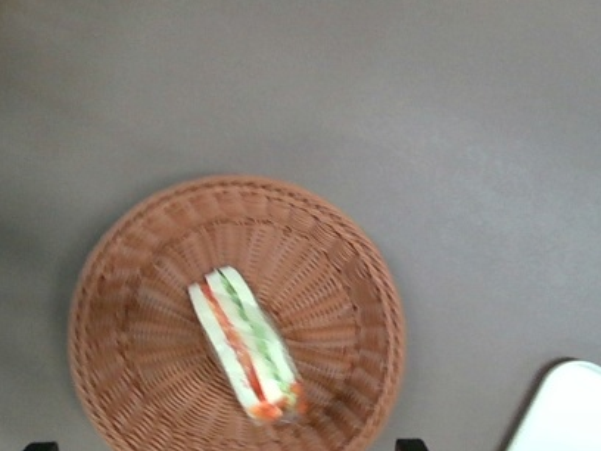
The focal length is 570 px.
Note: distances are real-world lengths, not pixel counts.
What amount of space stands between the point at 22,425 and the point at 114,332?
0.14 m

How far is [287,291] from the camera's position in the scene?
53.1cm

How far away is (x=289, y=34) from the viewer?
534 millimetres

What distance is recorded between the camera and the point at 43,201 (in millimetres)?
540

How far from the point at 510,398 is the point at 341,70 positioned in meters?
0.36

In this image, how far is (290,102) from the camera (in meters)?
0.54

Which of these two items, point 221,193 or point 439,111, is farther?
point 439,111

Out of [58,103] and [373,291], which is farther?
[58,103]

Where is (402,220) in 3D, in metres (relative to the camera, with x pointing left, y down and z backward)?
(-0.097, -0.004, -0.543)

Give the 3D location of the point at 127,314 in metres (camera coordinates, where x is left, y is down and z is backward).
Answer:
(0.163, 0.084, -0.532)

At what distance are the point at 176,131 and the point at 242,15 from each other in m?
0.12

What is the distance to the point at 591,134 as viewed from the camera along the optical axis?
1.774 feet

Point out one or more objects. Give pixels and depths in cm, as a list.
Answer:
- sandwich (246, 347): 45.1 cm

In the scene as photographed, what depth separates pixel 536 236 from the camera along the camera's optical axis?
0.55 metres

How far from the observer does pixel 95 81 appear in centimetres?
53.5

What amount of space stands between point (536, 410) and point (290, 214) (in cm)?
30.8

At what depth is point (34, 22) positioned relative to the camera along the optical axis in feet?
1.75
